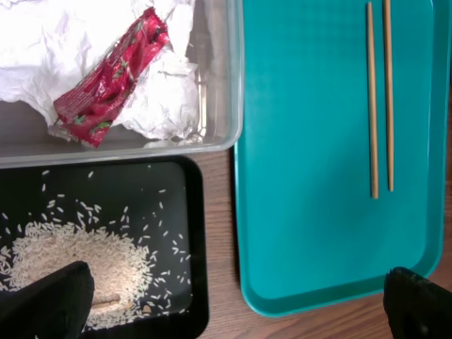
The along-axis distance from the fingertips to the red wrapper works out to 0.166 m.
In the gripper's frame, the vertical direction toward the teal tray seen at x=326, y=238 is down.
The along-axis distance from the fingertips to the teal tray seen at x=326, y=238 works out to 0.239 m.
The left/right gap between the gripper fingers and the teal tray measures 0.109 m right.
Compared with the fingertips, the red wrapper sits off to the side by 0.118 m left.
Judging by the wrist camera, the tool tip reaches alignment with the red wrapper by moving up.
